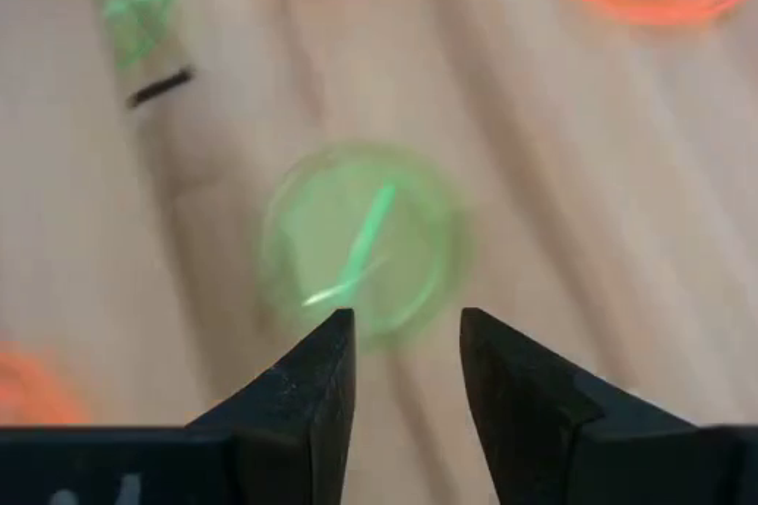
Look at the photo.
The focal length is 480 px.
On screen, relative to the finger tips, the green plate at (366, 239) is higher.
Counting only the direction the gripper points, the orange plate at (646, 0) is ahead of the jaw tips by 0.33 meters.
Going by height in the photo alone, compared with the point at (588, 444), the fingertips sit higher.
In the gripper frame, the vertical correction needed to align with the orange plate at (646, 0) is 0.11 meters up.
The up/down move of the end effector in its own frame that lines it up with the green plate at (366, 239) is 0.06 meters down.
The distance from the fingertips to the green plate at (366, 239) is 0.25 meters.
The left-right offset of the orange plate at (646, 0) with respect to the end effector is 0.21 meters right.
